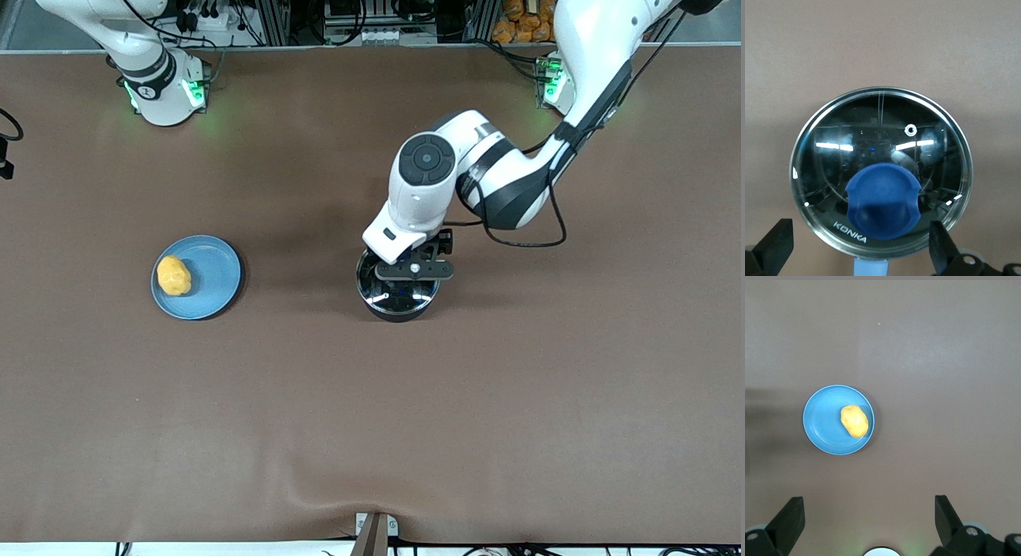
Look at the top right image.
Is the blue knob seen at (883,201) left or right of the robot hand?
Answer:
Right
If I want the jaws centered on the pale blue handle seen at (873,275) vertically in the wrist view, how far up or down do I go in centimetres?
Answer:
Down by 8.0 cm
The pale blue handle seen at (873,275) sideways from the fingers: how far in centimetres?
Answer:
Right by 0.7 cm
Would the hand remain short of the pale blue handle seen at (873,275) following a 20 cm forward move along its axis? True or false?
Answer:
False
